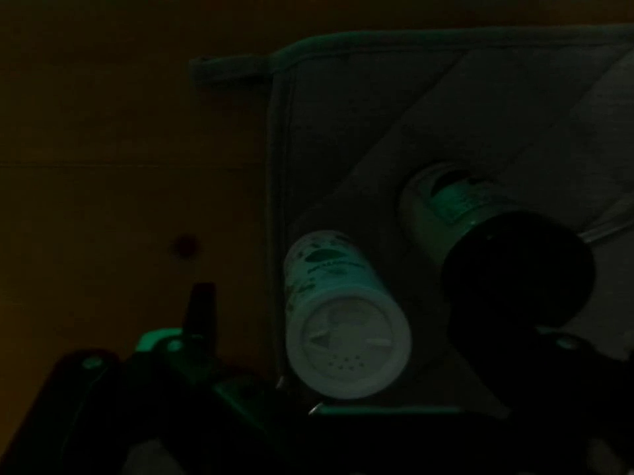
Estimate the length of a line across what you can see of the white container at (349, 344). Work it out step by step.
Physical size ≈ 3.9 cm
Opposite edges: (285, 316), (404, 313)
Apparent size = √((404 - 285)² + (316 - 313)²) = 119 px
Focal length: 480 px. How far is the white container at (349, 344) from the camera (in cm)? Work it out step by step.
Depth = focal length · physical size / apparent size = 480 · 3.9 / 119 = 15.7 cm
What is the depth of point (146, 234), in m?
0.26
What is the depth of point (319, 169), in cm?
23.8
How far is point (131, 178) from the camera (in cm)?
24.8
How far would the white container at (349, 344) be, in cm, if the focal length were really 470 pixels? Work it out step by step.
Depth = focal length · physical size / apparent size = 470 · 3.9 / 119 = 15.4 cm
